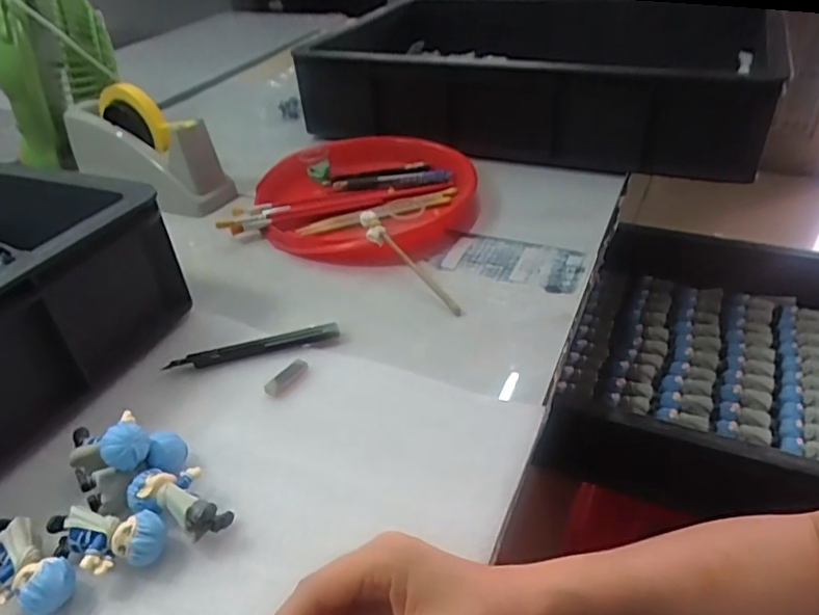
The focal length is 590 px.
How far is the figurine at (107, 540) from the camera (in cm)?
33.2
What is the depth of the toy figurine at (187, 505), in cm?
35.4
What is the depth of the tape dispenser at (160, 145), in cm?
72.3
